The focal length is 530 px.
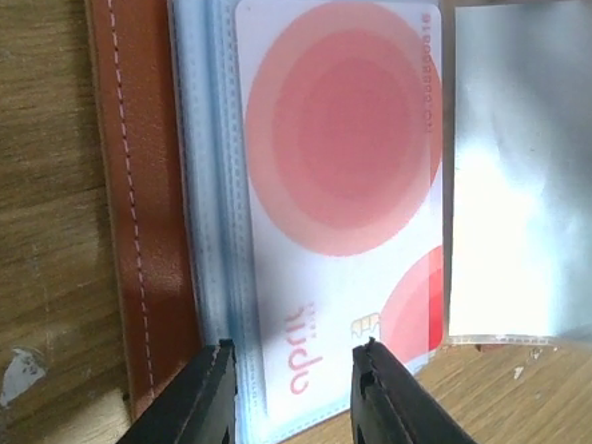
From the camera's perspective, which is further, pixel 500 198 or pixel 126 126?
pixel 500 198

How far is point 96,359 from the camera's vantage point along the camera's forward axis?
0.10 m

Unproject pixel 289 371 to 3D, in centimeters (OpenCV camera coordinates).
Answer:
(-0.1, 3.1, 11.2)

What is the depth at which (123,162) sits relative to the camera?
0.09 meters

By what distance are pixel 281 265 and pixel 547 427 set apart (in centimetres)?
16.4

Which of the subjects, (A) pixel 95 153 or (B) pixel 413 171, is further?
(B) pixel 413 171

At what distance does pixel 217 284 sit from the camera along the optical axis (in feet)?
0.33

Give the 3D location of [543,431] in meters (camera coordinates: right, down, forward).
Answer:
(0.097, 0.082, 0.210)

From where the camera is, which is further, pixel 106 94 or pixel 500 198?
pixel 500 198

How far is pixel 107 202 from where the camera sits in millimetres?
94

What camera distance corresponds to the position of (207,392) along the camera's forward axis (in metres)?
0.08

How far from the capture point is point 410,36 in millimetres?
115

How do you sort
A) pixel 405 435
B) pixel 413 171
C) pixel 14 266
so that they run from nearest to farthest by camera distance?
pixel 405 435
pixel 14 266
pixel 413 171

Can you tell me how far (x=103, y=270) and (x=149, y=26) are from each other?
44 mm

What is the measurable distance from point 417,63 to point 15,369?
101 mm

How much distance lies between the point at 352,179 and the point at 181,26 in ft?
0.16

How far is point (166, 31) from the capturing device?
89 millimetres

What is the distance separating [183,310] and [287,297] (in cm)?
2.1

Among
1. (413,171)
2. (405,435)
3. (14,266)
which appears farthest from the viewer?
(413,171)

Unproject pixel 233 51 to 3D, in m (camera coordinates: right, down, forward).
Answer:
(-0.011, -0.030, 0.092)

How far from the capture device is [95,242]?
94mm

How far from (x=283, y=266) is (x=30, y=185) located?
4.9cm

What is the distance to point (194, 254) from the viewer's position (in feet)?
0.32
